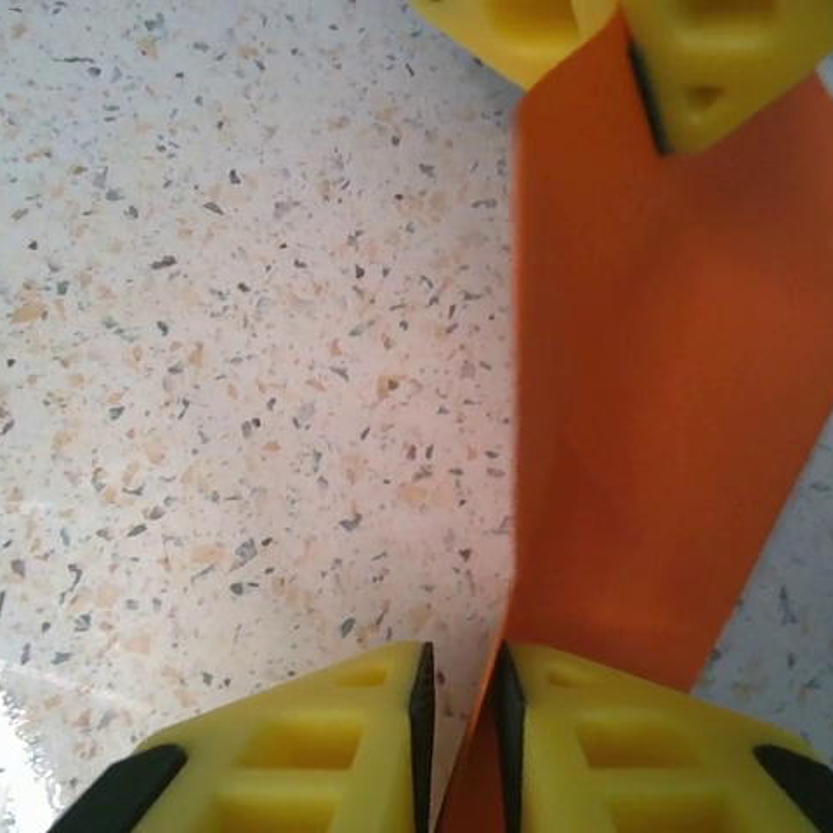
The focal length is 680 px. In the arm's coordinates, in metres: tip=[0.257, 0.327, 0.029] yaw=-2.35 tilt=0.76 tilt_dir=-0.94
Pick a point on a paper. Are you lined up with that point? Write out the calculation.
Paper: at (679, 382)
Going straight down, the gripper lands at: (447, 667)
Offset right in the picture ≈ 0.042 m
Offset up in the picture ≈ 0.049 m
Picture right, in the arm's axes = (cos(yaw), sin(yaw)) = (cos(-2.35), sin(-2.35)) = (-0.703, -0.711)
Picture up, in the arm's axes = (-sin(yaw), cos(yaw)) = (0.711, -0.703)
Move = offset right × picture right + offset up × picture up = 0.042 × (-0.703, -0.711) + 0.049 × (0.711, -0.703) = (0.005, -0.064) m
Goal = tip + move = (0.257, 0.327) + (0.005, -0.064) = (0.262, 0.263) m
Length of the move = √(0.005² + (-0.064)²) = 0.064 m
Lined up (within 0.02 m)? 0.064 ≥ 0.02, so no
